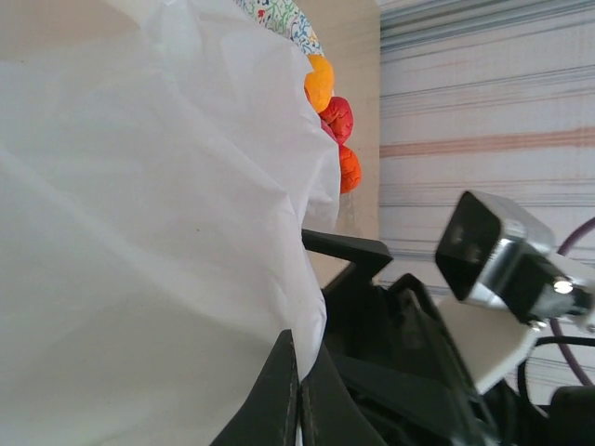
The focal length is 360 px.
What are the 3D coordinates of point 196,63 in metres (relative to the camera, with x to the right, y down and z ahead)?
(-0.070, -0.113, 0.258)

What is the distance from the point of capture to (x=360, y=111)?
2.060ft

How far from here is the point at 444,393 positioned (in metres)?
0.13

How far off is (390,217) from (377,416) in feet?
2.25

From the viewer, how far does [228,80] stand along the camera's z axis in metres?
0.25

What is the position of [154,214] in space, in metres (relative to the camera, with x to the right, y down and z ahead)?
(-0.097, -0.005, 0.254)

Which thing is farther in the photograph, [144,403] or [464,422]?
[144,403]

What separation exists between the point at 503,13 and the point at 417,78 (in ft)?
0.58

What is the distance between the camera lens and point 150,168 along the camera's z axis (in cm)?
25.4

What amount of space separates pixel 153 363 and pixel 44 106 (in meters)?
0.18

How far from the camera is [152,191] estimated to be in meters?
0.26

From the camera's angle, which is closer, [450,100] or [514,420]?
[514,420]

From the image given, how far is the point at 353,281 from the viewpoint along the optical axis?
0.690ft

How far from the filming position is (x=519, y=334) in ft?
0.48

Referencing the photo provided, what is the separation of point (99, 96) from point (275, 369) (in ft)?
0.76

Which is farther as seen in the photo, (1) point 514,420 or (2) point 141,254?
(2) point 141,254

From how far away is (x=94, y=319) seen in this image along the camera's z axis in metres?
0.23

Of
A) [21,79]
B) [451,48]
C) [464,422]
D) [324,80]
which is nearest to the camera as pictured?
[464,422]

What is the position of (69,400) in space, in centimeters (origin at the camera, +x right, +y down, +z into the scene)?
(-13.4, 10.7, 21.3)

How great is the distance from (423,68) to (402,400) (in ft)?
2.46

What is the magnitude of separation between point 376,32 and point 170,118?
22.72 inches

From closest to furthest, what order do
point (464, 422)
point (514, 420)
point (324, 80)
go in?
point (464, 422) < point (514, 420) < point (324, 80)

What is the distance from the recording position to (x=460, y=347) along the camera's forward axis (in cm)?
16.8
